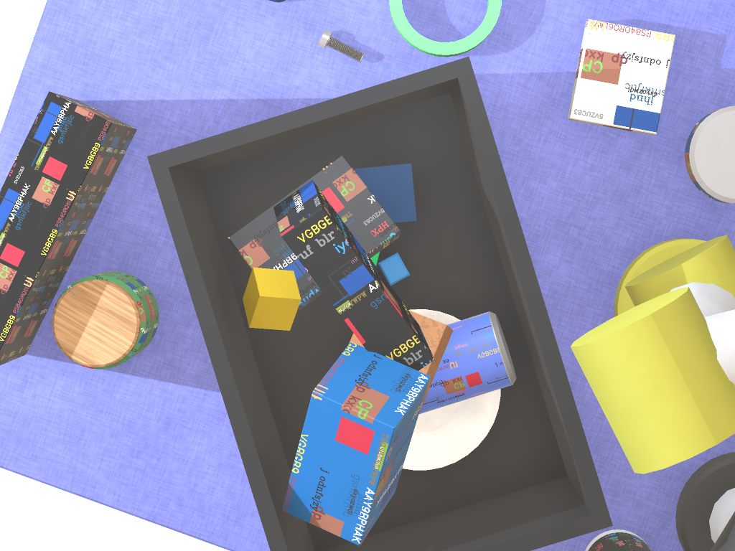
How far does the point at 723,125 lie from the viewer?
67.05 inches

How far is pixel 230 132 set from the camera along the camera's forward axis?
1.525m

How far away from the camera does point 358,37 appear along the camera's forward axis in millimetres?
1740

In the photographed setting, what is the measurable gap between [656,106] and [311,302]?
34.7cm

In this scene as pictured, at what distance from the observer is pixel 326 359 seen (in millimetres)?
1748

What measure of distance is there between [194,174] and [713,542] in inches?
21.78

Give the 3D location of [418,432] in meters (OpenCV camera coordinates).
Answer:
(0.045, 0.139, 1.745)

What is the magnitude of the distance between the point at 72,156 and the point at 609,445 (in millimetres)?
538

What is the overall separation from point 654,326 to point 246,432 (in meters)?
0.350

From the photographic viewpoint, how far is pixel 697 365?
136.7cm

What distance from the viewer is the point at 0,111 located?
8.235 ft

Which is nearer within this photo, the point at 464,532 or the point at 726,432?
the point at 726,432

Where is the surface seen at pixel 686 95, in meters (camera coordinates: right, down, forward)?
(0.281, -0.158, 1.737)

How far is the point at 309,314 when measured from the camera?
174.7 cm

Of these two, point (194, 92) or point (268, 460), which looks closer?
point (268, 460)

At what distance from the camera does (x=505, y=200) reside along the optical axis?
1.524 m

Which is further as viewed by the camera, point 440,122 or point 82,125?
point 440,122
